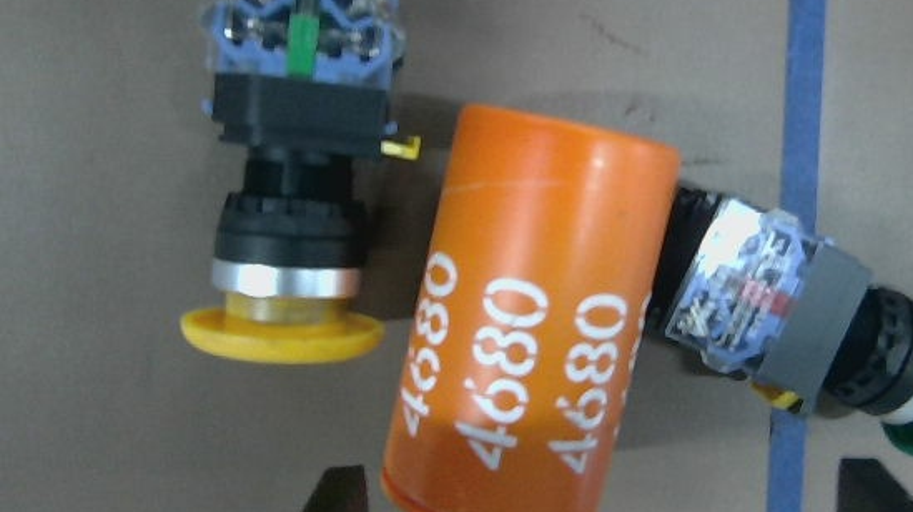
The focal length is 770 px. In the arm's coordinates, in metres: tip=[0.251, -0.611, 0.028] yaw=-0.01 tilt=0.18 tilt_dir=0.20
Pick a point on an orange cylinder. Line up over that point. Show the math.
Orange cylinder: pixel (552, 216)
Going straight down, the gripper lands at: (596, 480)
Error right in the image ≈ -0.012 m
Error up in the image ≈ 0.057 m
Image right, in the arm's axes = (cos(yaw), sin(yaw)) = (cos(-0.01), sin(-0.01)) = (1.000, -0.010)
Image up, in the arm's axes = (-sin(yaw), cos(yaw)) = (0.010, 1.000)
Move = error right × image right + error up × image up = -0.012 × (1.000, -0.010) + 0.057 × (0.010, 1.000) = (-0.011, 0.057) m
New position = tip + move = (0.251, -0.611) + (-0.011, 0.057) = (0.240, -0.554) m
Distance to move = √((-0.011)² + 0.057²) = 0.058 m
Lined up to begin with (within 0.02 m)? 0.058 ≥ 0.02, so no
